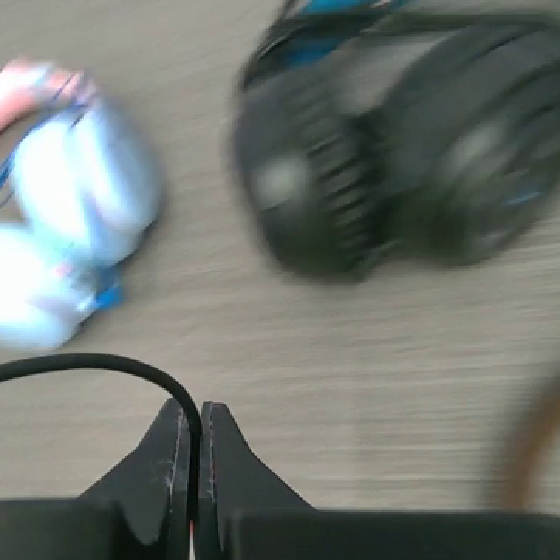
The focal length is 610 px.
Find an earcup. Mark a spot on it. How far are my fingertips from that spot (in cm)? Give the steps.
Where the fingertips would meet: at (198, 419), depth ≈ 14.9 cm
Earcup: at (16, 293), depth ≈ 32.5 cm
Ahead = object depth - fingertip depth = 32.5 - 14.9 = 17.6 cm
Right of the fingertips ≈ -10.1 cm
Down from the fingertips ≈ -4.6 cm
Total distance = √(ahead² + right² + down²) = √(17.6² + (-10.1)² + (-4.6)²) = 20.8 cm
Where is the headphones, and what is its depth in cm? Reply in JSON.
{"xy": [443, 172], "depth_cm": 22.6}
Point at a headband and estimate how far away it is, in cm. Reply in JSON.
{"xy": [27, 87], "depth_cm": 41.4}
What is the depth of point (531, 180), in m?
0.24
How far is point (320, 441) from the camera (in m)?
0.31
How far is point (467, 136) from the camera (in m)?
0.22
